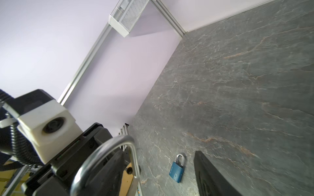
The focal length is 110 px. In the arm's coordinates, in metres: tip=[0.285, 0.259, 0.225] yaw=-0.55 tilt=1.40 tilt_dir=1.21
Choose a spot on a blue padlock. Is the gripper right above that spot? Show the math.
Blue padlock: pixel (176, 169)
Where the gripper would land: (157, 157)
Error right in the picture: about -0.147 m (measured parallel to the ground, though from here the point appears right of the landing spot)
Error up in the picture: about 0.061 m (measured parallel to the ground, though from here the point appears below the landing spot)
Picture right, in the arm's axes = (cos(yaw), sin(yaw)) = (cos(-0.55), sin(-0.55)) = (0.853, -0.523)
Picture up, in the arm's axes = (-sin(yaw), cos(yaw)) = (0.523, 0.853)
Move = error right * picture right + error up * picture up = -0.147 * (0.853, -0.523) + 0.061 * (0.523, 0.853) = (-0.093, 0.129) m
Target = tip + move = (0.285, 0.259) + (-0.093, 0.129) = (0.192, 0.388) m
Distance to move = sqrt((-0.093)^2 + 0.129^2) = 0.159 m
Lined up (within 0.02 m)? 0.159 >= 0.02, so no
